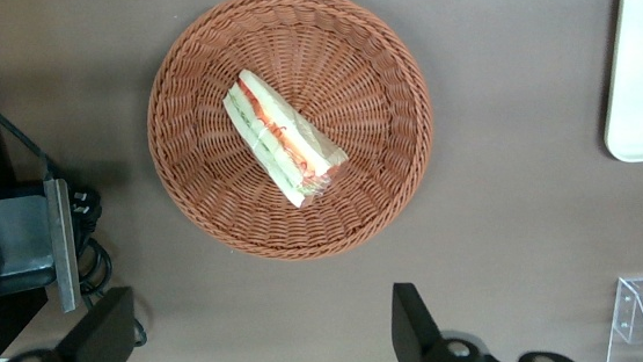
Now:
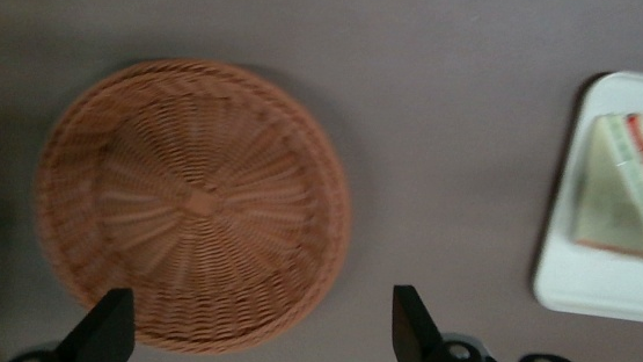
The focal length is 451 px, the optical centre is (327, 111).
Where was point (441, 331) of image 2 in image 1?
[527, 202]
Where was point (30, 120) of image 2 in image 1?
[126, 83]
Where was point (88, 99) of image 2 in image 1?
[181, 45]
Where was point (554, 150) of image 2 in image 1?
[604, 12]
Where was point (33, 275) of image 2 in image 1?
[155, 223]
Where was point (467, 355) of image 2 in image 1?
on the gripper
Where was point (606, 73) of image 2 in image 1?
out of view
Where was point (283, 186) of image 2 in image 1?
[362, 95]
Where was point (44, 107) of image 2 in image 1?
[136, 69]
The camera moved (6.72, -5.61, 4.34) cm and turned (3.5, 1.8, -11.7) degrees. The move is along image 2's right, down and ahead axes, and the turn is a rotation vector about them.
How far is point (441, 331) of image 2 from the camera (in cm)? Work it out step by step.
Same point in image 1: (527, 202)
Lens distortion: small
With the camera's turn undone = (527, 202) rotated by (-3.5, -1.8, 11.7) degrees = (488, 267)
Parallax in y = 267 - 331 = -64 px
Pixels from centre = 267 - 111 = 156 px
Depth = (focal length * move down - pixels from centre * move ahead) / parallax = (451 * (-5.61) - 156 * 4.34) / (-64) = (-2530.11 - 677.04) / (-64) = -3207.15 / (-64) = 50.1 cm
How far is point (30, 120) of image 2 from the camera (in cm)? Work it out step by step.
Same point in image 1: (126, 83)
Lens distortion: small
With the camera's turn undone = (126, 83) rotated by (-3.5, -1.8, 11.7) degrees = (117, 68)
Parallax in x = 117 - 30 = 87 px
Pixels from centre = 117 - 327 = -210 px
Depth = (focal length * move right - pixels from centre * move ahead) / parallax = (451 * 6.72 - (-210) * 4.34) / 87 = (3030.72 - (-911.4)) / 87 = 3942.12 / 87 = 45.3 cm
